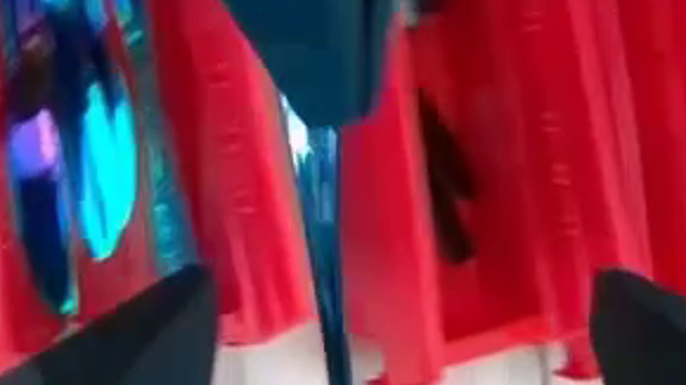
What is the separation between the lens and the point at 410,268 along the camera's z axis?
29.8 cm

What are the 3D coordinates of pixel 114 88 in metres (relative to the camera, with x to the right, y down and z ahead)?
(-0.100, -0.046, 0.335)

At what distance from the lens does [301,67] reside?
14.7 cm

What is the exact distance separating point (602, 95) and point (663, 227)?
134 millimetres

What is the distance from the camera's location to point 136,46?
34.1cm

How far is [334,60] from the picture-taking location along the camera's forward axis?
14.4cm

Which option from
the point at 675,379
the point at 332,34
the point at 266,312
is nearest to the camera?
the point at 675,379

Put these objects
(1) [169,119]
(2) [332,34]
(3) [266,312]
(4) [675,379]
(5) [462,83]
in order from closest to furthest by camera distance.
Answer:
(4) [675,379] → (2) [332,34] → (3) [266,312] → (1) [169,119] → (5) [462,83]

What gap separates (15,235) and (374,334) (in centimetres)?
15.8

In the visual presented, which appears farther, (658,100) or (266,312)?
(658,100)

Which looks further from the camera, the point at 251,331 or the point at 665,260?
the point at 665,260

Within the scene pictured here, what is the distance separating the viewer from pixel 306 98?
151mm

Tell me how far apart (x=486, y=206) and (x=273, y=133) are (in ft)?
0.545

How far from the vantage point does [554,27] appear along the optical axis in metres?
0.338

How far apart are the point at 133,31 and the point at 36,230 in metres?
0.096

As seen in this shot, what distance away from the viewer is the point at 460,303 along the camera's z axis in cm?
40.3

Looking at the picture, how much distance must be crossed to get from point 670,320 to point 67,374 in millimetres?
65

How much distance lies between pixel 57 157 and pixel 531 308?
0.230 meters

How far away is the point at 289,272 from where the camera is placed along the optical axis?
0.886 feet

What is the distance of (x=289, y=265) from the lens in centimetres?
26.9

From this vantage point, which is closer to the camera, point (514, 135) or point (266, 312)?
point (266, 312)

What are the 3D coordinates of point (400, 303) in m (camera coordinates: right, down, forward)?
(0.023, 0.045, 0.314)

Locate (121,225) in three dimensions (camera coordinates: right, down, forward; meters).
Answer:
(-0.096, 0.014, 0.334)
